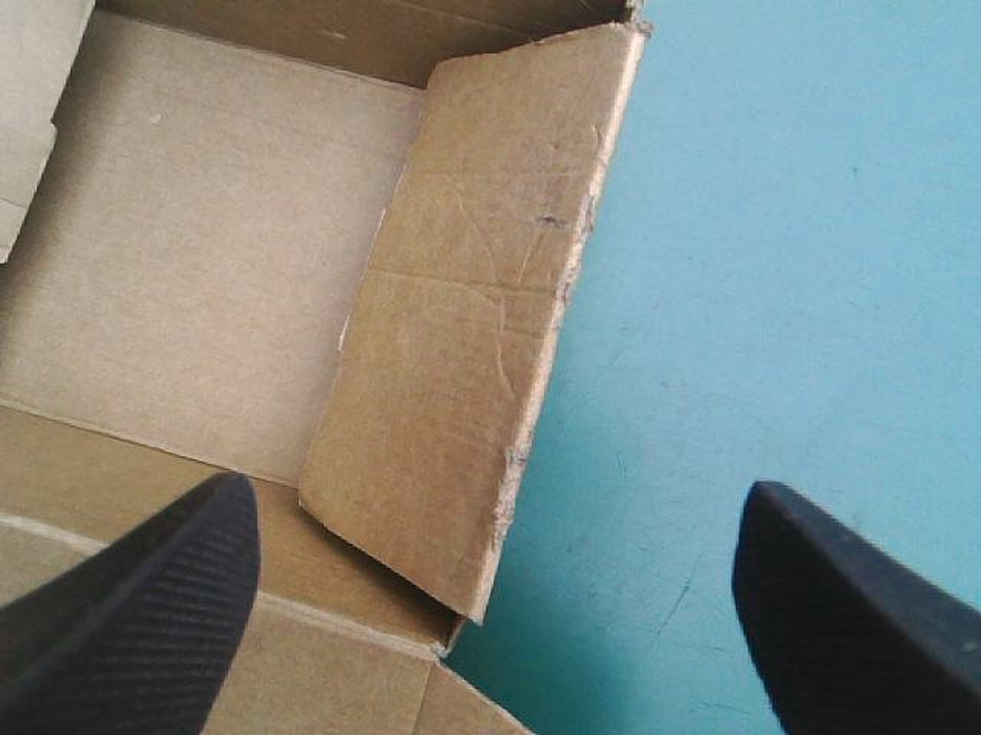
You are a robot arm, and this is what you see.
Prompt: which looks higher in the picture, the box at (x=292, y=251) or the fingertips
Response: the box at (x=292, y=251)

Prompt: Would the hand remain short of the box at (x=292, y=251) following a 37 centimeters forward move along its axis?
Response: no

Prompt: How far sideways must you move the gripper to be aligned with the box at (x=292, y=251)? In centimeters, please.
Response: left: 8.2 centimeters

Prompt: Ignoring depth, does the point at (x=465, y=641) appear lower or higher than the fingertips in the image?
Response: lower

